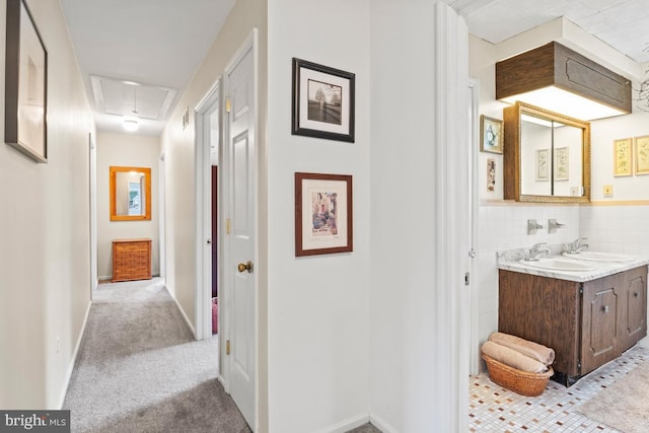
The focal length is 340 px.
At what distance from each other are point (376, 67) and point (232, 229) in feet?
4.38

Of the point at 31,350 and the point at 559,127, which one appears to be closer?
the point at 31,350

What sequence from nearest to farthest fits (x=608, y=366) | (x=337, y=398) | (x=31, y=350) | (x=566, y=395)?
(x=31, y=350) < (x=337, y=398) < (x=566, y=395) < (x=608, y=366)

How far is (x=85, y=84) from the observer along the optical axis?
357cm

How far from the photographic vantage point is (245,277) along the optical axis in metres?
2.00

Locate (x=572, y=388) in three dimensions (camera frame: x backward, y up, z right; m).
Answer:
(-2.37, -1.21, 1.73)

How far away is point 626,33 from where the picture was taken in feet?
8.27

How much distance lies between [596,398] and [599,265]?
1010mm

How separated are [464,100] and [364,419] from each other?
1.80 metres

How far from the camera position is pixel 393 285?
6.04ft

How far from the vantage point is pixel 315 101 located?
5.85ft

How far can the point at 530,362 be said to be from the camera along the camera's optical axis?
7.45 feet

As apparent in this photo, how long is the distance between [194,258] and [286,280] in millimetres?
1865

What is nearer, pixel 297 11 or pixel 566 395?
pixel 297 11

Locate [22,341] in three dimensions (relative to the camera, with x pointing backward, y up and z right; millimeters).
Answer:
(-1335, -491, -1188)

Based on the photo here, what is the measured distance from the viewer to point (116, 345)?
3.08 meters

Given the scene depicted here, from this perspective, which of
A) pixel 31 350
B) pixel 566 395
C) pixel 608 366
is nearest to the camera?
pixel 31 350

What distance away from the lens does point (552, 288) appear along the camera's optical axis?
7.88ft

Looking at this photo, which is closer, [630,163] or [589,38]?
[589,38]

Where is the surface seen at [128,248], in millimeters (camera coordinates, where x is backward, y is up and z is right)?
(-5641, -540, -3266)

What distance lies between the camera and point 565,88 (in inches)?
96.0

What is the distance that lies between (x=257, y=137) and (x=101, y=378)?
2.16 m

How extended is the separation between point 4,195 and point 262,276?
3.39 feet
